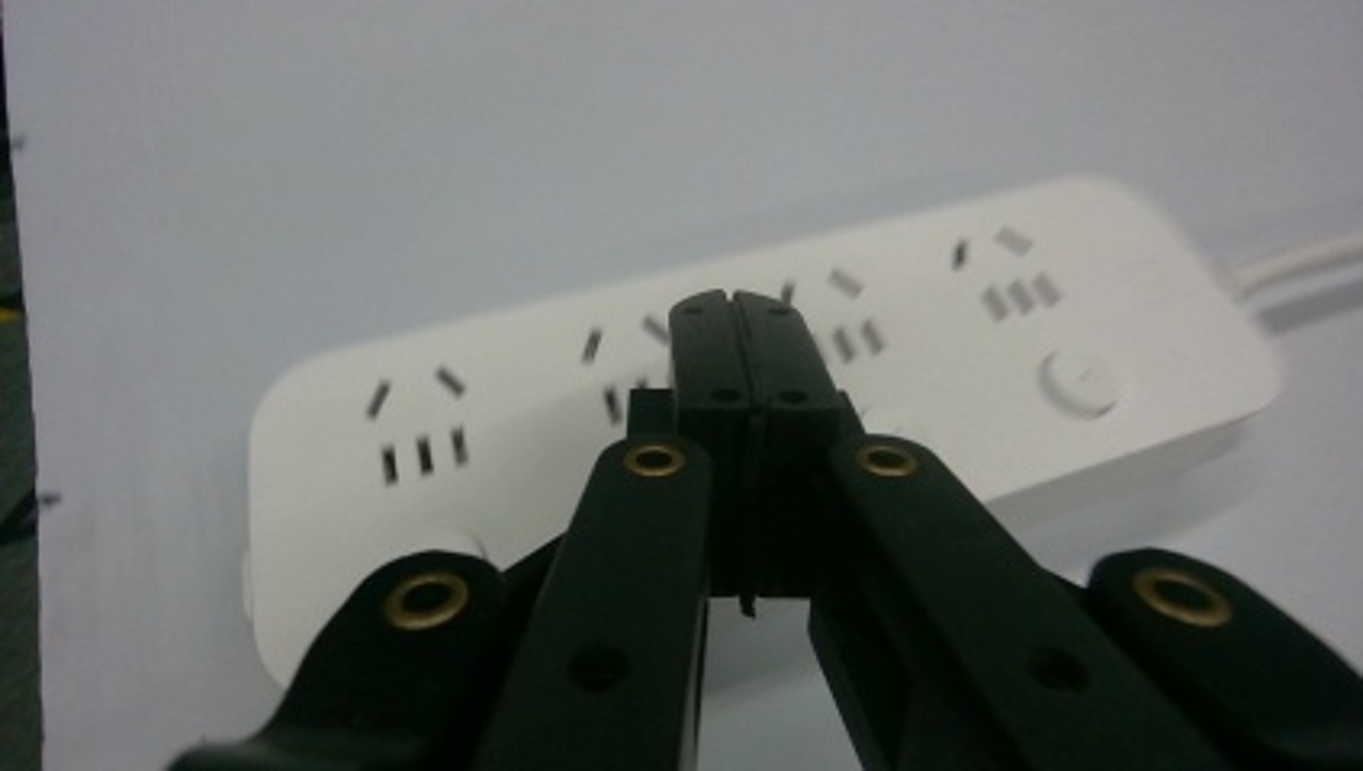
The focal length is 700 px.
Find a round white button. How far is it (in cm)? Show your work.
Pixel: (1075, 374)
Edges: (1043, 383), (1117, 383)
Size in pixels = 1117 - 1043 = 74 px
Actual size ≈ 1.5 cm
Distance from the camera = focal length · actual size / size in pixels = 700 · 1.5 / 74 = 14.2 cm
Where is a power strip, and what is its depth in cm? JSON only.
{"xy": [1039, 342], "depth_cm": 14.5}
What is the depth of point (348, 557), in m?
0.120
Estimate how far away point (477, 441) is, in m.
0.131
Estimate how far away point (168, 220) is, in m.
0.201
